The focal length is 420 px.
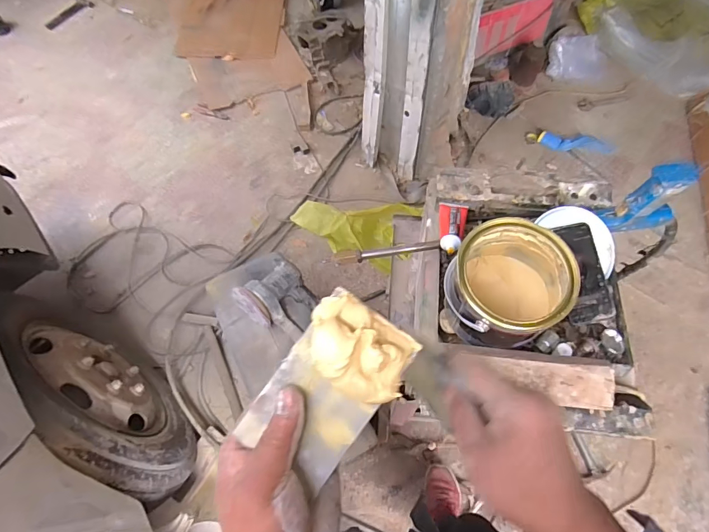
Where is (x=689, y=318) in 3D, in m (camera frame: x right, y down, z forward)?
(1.301, 0.205, 1.536)

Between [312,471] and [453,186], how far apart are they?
598 millimetres

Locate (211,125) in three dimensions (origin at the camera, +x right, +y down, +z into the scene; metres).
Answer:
(-0.706, -0.699, 2.133)

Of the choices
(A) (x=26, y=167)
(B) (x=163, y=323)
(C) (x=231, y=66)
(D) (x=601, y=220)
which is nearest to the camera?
(D) (x=601, y=220)

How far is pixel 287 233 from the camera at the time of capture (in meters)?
1.816

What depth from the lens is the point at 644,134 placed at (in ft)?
6.488

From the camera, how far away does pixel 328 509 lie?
306 mm

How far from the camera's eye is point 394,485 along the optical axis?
1.339 meters

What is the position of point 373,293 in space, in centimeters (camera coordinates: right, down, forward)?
(7.9, 10.8, 164.0)

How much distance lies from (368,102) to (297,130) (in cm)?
51.0

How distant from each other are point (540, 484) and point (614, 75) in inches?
102.12

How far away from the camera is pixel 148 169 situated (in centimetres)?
203.9

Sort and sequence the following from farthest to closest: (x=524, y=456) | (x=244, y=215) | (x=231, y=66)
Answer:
1. (x=231, y=66)
2. (x=244, y=215)
3. (x=524, y=456)

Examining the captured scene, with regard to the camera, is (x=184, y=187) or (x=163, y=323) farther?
(x=184, y=187)

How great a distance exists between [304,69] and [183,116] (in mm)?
666

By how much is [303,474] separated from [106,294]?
66.13 inches

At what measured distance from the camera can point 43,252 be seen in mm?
1311

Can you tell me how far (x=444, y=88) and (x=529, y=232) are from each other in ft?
3.802

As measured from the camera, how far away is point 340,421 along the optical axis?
1.004ft

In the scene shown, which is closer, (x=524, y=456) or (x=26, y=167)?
(x=524, y=456)

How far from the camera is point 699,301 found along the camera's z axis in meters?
1.561

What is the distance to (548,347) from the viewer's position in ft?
2.090

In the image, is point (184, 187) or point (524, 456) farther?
point (184, 187)
